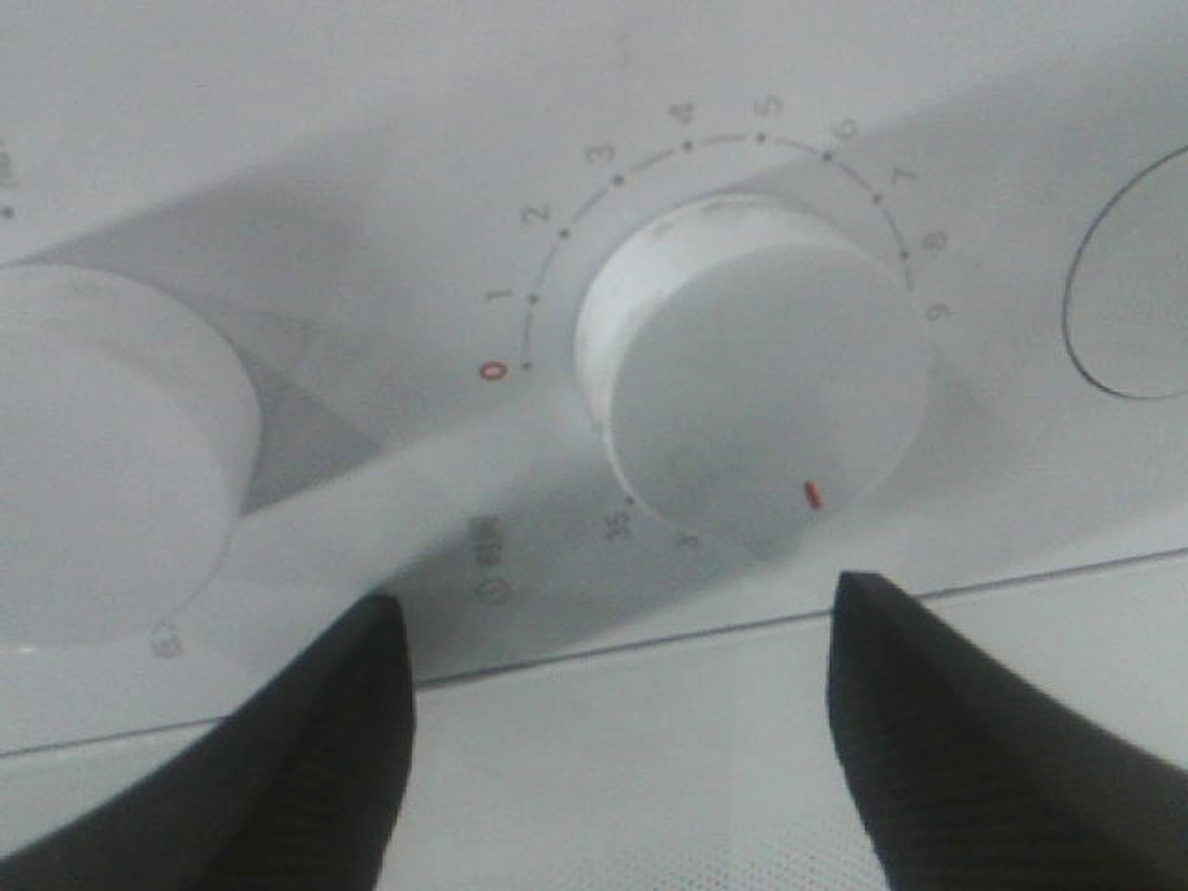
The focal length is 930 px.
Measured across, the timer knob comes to 3 centimetres.
